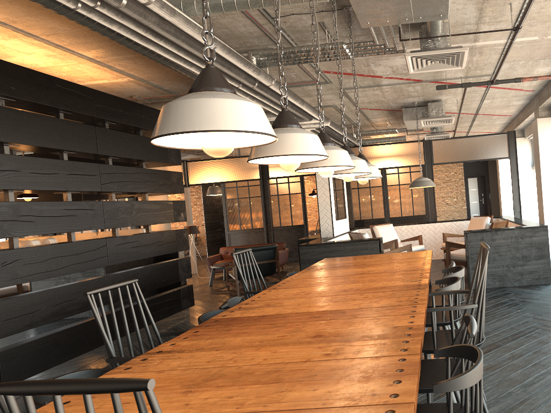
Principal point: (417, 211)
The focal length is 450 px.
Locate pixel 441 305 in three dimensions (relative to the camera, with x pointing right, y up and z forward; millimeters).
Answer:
(195, -761, 3595)

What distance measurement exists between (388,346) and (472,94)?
22.2 ft

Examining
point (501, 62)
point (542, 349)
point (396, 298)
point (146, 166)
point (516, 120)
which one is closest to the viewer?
point (396, 298)

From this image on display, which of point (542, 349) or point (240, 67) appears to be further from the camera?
point (240, 67)

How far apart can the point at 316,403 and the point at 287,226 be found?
36.1 ft

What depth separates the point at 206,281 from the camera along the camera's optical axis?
9327 millimetres

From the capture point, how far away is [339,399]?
124cm

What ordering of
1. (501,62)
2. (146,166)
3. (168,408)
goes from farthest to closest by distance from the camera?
(146,166) → (501,62) → (168,408)

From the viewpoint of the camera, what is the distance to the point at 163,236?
5575 mm

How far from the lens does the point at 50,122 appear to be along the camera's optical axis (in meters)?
4.06

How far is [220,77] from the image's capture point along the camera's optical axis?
1.36 meters

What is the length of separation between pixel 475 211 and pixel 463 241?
8.77 meters

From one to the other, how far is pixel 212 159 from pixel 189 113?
10.5 m

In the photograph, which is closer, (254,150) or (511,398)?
(254,150)

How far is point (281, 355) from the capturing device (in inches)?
65.6

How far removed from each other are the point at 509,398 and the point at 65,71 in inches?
227

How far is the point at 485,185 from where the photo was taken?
1777cm

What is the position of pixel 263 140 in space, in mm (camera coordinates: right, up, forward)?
(-526, 240, 1526)

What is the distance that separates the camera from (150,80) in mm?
5632

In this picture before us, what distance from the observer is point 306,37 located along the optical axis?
4.64 m

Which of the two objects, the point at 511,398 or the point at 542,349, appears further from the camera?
the point at 542,349

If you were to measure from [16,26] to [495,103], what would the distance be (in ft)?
23.2

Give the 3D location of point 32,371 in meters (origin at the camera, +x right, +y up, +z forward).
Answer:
(-3.17, -1.33, 3.69)
